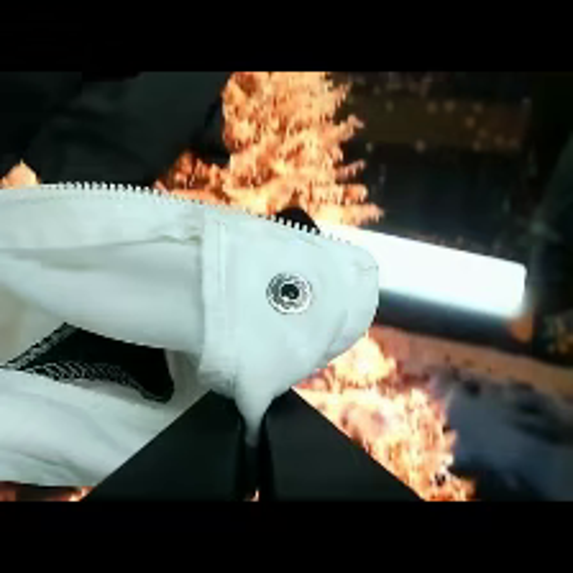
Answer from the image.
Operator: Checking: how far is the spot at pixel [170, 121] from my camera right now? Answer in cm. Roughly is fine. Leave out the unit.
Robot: 62
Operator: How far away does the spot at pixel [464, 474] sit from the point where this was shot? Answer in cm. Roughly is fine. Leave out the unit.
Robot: 55
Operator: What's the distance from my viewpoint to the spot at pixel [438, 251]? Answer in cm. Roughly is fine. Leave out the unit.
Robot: 61
